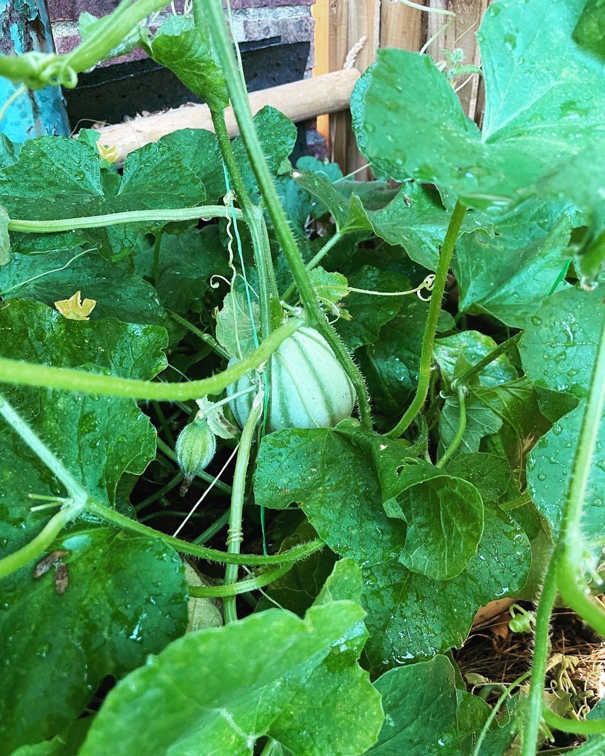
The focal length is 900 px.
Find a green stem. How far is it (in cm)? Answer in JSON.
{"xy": [194, 548], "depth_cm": 58.9}
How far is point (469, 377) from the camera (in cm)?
74.0
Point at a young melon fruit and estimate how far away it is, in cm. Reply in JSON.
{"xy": [299, 386], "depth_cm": 71.2}
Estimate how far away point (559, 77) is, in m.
0.56
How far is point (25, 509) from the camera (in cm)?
56.9
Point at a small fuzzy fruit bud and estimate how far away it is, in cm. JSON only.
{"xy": [194, 450], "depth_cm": 67.1}
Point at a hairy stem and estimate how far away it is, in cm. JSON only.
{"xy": [432, 322], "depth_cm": 64.7}
